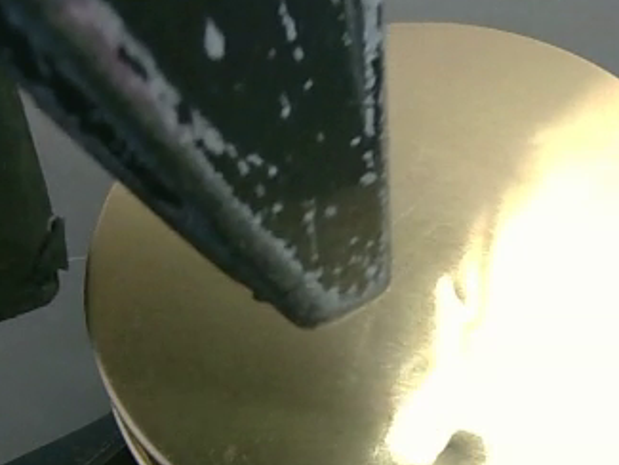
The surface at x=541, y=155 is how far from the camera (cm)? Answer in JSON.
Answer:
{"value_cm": 9.6}
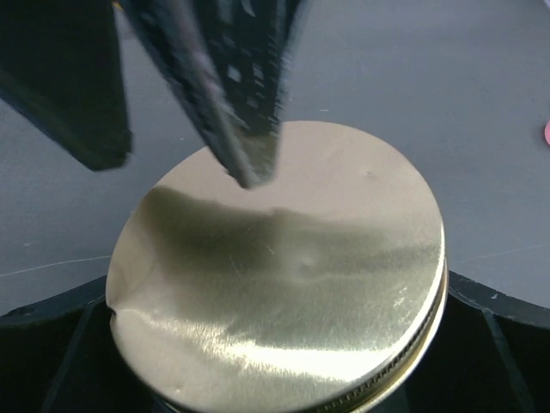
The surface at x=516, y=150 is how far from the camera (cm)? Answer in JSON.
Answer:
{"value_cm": 18.1}
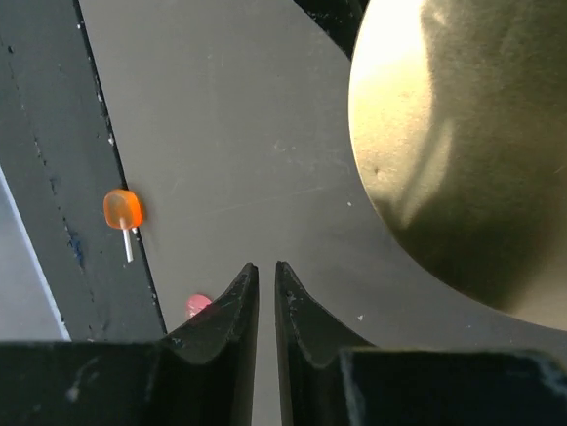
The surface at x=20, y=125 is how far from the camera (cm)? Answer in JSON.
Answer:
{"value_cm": 23.2}
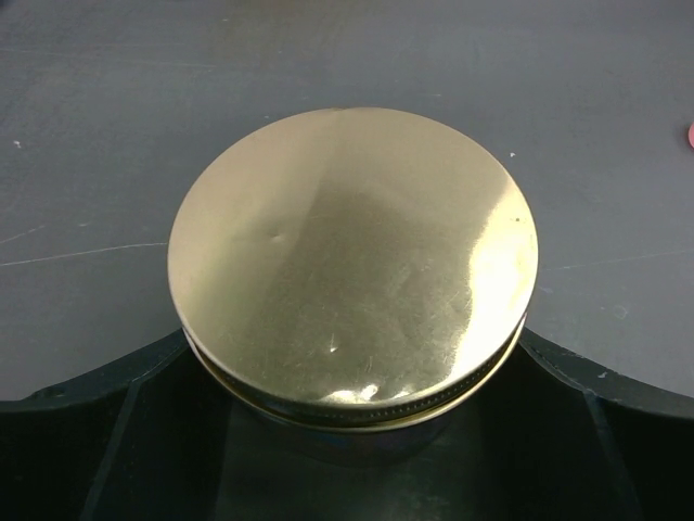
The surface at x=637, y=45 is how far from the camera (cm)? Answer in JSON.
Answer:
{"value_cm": 24.5}
